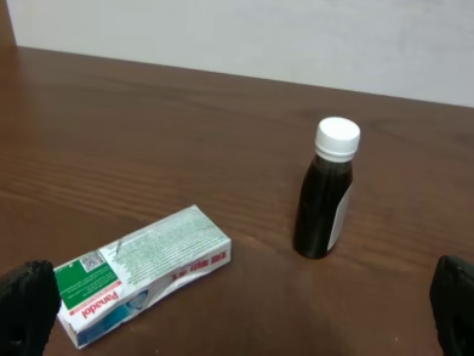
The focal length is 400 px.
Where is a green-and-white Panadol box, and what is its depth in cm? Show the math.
Location: (142, 272)
Endpoints: (120, 238), (158, 302)
Span in the image = √((158 − 120)² + (302 − 238)²) = 74 px
True span ≈ 5.2 cm
Depth = focal length × true span ÷ span in the image = 400 × 5.2 ÷ 74 = 28.1 cm
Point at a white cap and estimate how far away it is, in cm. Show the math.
Location: (337, 139)
Endpoints: (337, 117), (337, 162)
Span in the image = 162 − 117 = 45 px
True span ≈ 3.2 cm
Depth = focal length × true span ÷ span in the image = 400 × 3.2 ÷ 45 = 28.4 cm
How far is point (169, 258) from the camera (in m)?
0.274
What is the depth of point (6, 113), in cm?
49.8
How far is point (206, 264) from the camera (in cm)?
29.0
